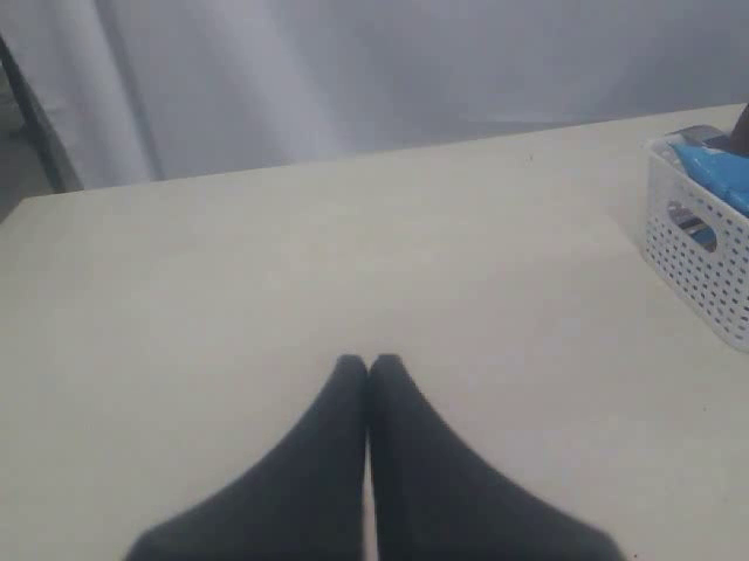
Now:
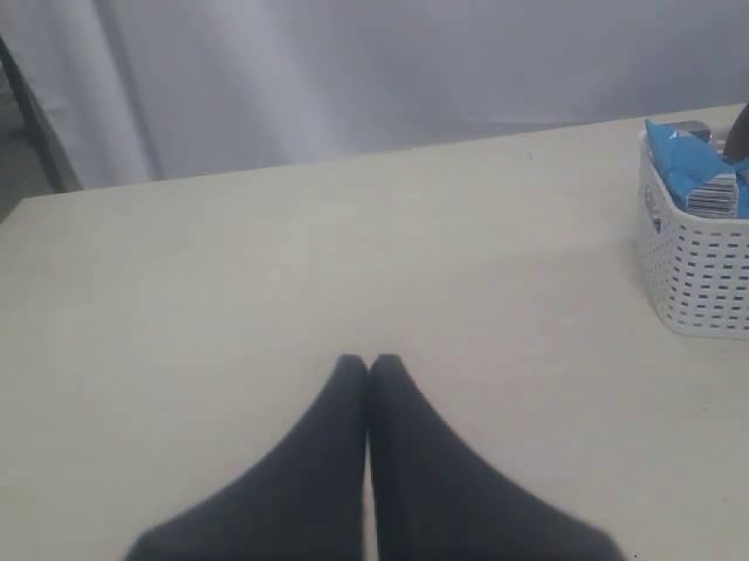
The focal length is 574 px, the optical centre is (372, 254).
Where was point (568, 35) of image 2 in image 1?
[569, 35]
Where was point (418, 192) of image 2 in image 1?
[418, 192]
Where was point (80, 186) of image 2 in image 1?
[80, 186]
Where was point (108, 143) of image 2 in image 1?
[108, 142]
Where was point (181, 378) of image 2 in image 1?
[182, 378]
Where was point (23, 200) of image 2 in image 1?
[24, 200]
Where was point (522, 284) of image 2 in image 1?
[523, 285]
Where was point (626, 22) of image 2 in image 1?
[627, 22]
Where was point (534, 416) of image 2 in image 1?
[534, 417]
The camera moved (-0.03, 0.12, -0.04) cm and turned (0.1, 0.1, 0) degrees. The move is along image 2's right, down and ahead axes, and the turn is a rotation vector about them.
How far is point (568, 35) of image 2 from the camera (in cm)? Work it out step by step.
Same point in image 1: (569, 35)
Lens distortion: small
Corrected for the turn = (569, 35) rotated by (-0.1, -0.1, 0) degrees = (568, 36)
Shift in y = 36 − 35 = 1 px, too small to triangulate
Estimated depth ≈ 71.2 cm
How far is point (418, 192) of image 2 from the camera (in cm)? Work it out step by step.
Same point in image 1: (418, 192)
Lens distortion: small
Corrected for the turn = (418, 192) rotated by (-0.1, -0.1, 0) degrees = (417, 193)
Shift in x = 417 − 418 = -1 px, too small to triangulate
Estimated depth ≈ 60.5 cm
